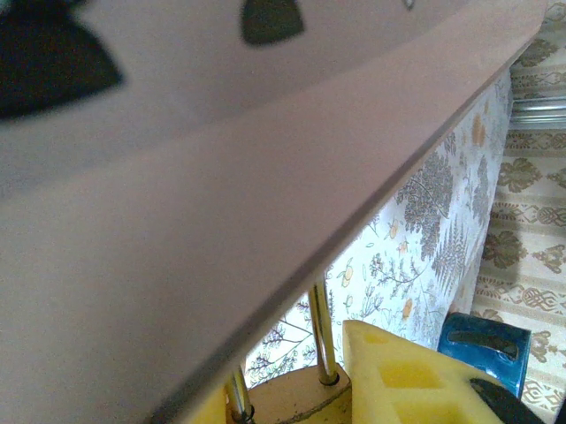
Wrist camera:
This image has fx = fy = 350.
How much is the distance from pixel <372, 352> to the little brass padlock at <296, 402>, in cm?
Somewhere around 2.1 cm.
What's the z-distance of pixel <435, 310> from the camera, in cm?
38.8 cm, roughly.
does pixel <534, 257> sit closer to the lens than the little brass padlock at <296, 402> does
no
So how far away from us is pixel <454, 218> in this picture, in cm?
Pixel <454, 218> sits about 39.7 cm away.
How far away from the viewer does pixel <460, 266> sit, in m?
Around 0.453 m.
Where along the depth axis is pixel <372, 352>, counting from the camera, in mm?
That's 71 mm.
